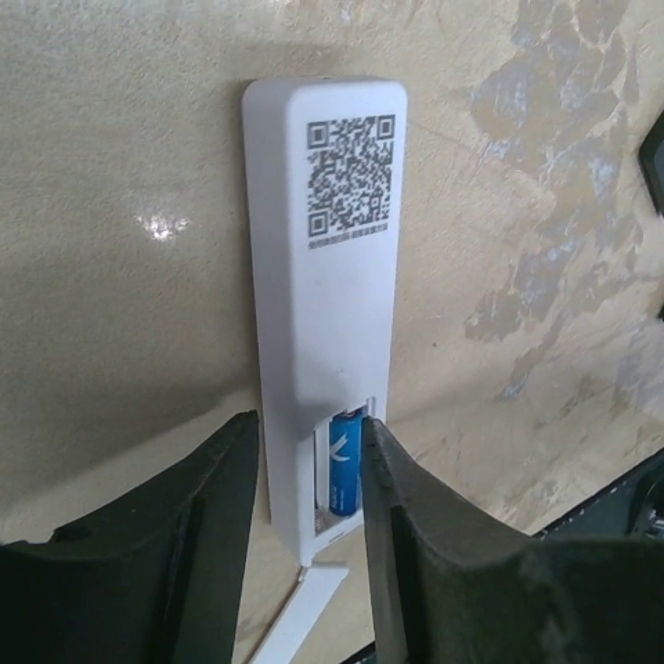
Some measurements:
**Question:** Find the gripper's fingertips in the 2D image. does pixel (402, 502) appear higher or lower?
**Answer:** lower

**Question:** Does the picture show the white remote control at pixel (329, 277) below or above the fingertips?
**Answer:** above

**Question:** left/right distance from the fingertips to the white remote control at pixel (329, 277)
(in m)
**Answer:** 0.006 metres right

